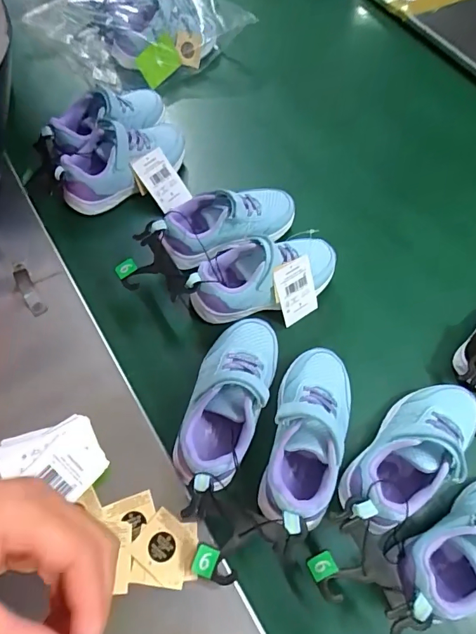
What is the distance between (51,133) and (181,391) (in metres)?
0.365

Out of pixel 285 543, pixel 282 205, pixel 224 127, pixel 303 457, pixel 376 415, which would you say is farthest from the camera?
pixel 224 127

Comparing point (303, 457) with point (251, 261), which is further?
point (251, 261)

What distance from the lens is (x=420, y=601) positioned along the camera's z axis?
341 millimetres

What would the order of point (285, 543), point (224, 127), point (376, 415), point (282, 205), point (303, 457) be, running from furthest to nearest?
point (224, 127)
point (282, 205)
point (376, 415)
point (303, 457)
point (285, 543)

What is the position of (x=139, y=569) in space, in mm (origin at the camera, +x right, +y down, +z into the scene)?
(-83, 212, 363)

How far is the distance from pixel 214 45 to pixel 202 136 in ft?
0.460

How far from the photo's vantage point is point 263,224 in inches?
21.05

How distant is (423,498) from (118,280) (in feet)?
1.261

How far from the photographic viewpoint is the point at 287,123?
2.438ft

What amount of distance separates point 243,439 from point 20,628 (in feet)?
0.815

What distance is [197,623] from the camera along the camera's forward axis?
35.8cm

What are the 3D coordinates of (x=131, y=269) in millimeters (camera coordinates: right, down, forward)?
(-120, -53, 484)

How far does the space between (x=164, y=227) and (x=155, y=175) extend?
11.1cm

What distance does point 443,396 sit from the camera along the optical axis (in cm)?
44.9

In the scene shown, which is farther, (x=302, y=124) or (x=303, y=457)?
(x=302, y=124)

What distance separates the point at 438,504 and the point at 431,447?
8.1cm

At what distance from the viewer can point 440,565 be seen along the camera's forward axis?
39.5 cm

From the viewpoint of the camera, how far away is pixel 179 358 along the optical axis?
0.515 m

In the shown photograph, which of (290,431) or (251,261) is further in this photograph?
(251,261)

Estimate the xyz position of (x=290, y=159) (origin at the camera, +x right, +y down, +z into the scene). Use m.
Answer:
(0.095, -0.287, 0.787)

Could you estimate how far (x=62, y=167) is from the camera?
0.513m

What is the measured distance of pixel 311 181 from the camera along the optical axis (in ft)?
2.726
